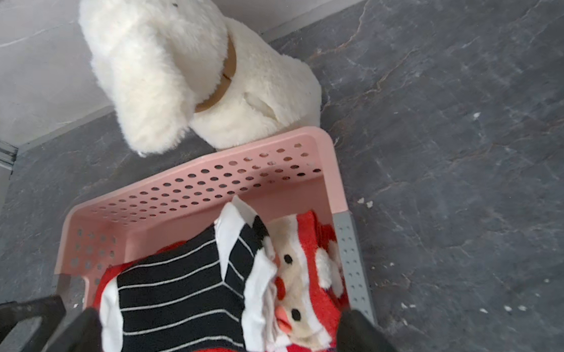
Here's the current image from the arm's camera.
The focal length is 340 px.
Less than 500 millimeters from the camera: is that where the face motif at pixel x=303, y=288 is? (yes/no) yes
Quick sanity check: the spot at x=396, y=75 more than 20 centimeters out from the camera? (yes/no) yes
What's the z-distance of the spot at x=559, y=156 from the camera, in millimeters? 278 millimeters
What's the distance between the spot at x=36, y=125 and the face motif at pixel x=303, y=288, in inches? 24.1 inches
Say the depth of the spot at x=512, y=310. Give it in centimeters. 26.3 centimeters
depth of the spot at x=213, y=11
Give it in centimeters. 24.0 centimeters
